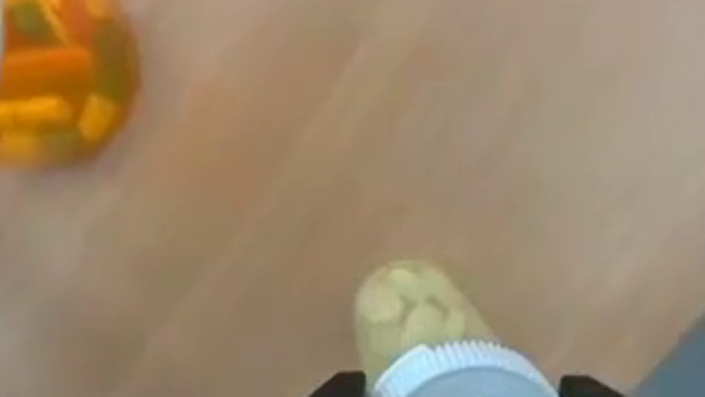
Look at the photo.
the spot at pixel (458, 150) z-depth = 0.154 m.
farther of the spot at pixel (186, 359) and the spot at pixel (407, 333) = The spot at pixel (186, 359).
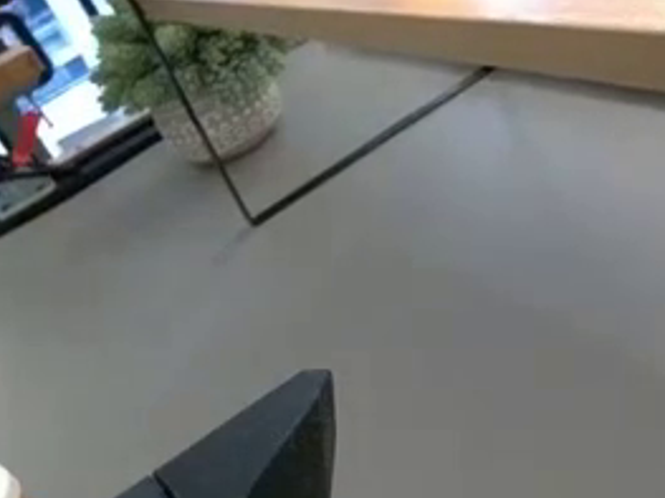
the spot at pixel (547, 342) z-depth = 0.312 m.
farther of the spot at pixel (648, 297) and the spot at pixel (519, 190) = The spot at pixel (519, 190).
